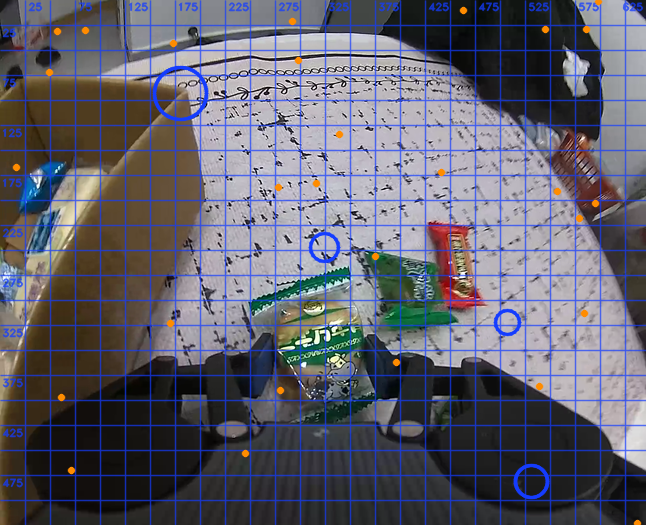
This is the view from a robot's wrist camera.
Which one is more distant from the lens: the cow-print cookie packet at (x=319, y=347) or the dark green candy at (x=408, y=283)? the dark green candy
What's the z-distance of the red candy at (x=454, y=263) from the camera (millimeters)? approximately 190 mm
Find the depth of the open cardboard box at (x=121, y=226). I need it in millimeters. approximately 86 mm
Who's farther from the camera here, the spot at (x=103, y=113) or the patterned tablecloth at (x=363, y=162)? the patterned tablecloth at (x=363, y=162)
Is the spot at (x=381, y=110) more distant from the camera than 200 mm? yep
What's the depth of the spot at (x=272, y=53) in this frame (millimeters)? approximately 270 mm
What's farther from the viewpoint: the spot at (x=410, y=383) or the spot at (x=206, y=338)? the spot at (x=206, y=338)
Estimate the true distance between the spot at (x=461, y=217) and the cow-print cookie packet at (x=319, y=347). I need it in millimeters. approximately 169 mm
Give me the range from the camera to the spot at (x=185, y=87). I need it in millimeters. approximately 222 mm
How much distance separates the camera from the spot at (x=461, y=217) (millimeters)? approximately 226 mm
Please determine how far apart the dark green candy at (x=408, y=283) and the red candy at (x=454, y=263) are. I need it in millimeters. approximately 55 mm
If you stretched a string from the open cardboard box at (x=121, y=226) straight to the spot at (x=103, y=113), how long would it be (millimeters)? approximately 82 mm
